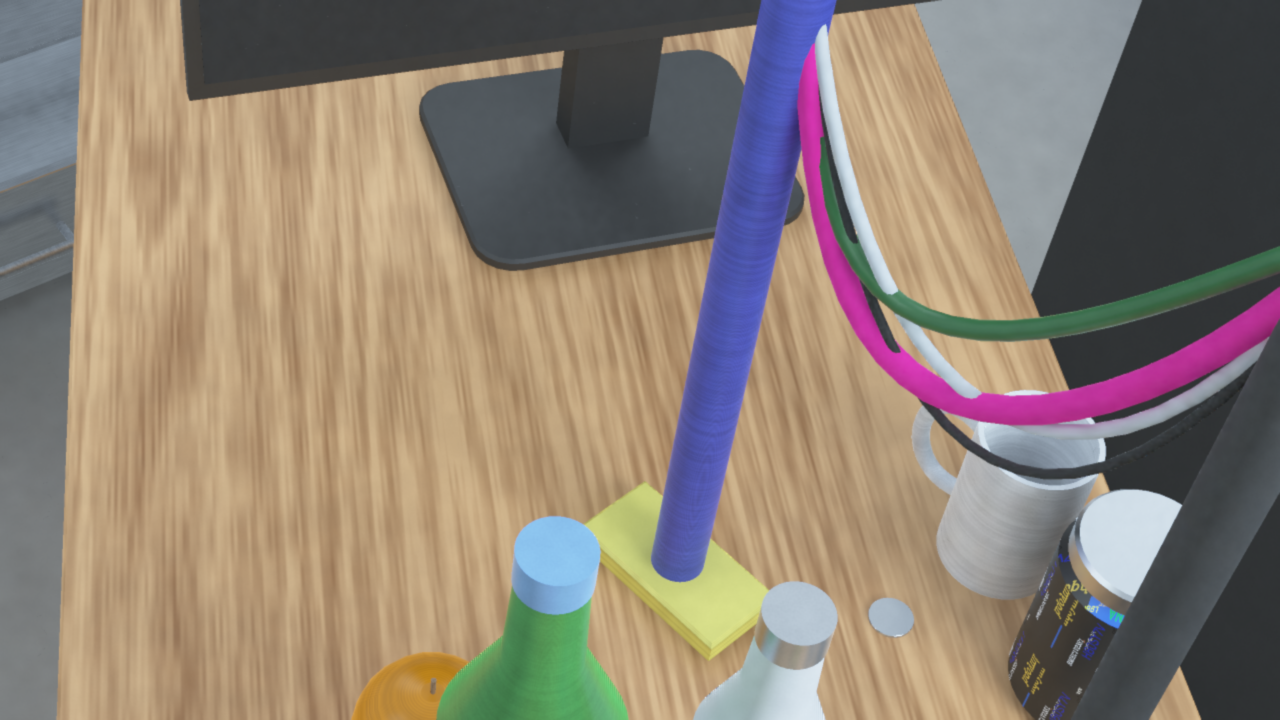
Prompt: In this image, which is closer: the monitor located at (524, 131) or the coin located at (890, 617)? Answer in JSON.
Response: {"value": "coin"}

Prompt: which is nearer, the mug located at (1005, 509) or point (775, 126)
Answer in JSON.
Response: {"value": "point (775, 126)"}

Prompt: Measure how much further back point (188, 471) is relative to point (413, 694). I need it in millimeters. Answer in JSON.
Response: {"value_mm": 156}

